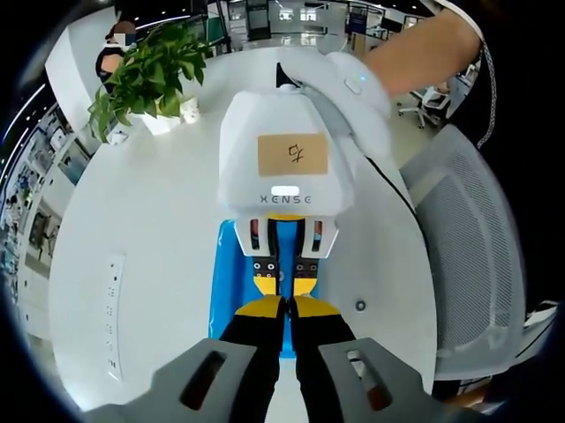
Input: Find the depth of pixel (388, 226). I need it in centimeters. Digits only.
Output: 27.8
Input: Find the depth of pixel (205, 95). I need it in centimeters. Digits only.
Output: 57.2
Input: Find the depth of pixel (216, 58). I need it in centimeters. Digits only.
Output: 100.8
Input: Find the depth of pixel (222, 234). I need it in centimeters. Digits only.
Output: 22.9
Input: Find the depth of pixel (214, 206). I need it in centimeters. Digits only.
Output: 31.2
